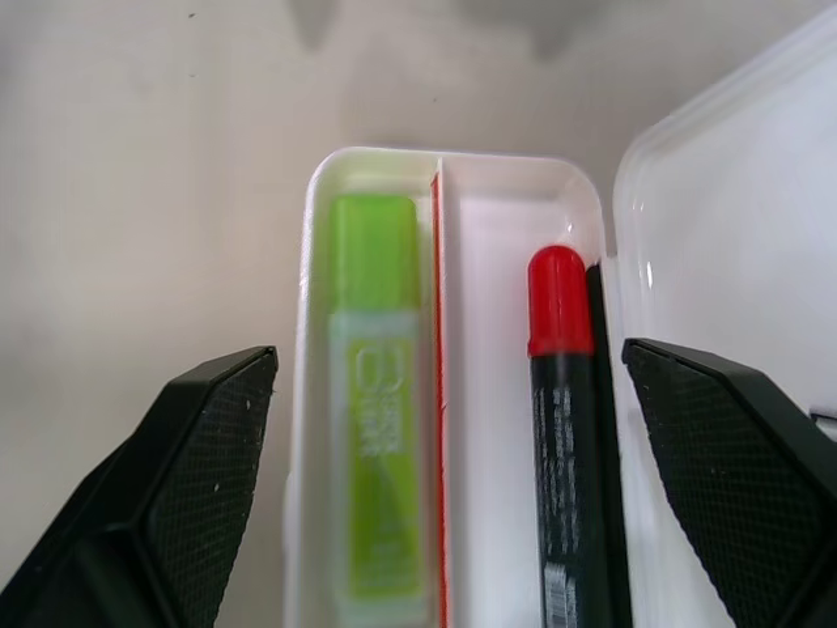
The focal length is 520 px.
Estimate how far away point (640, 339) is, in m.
0.10
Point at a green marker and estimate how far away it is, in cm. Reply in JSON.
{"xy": [379, 517], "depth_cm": 12.4}
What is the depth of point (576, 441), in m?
0.12
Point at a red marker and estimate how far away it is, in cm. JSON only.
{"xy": [570, 522], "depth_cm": 12.1}
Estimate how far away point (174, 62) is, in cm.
15.6
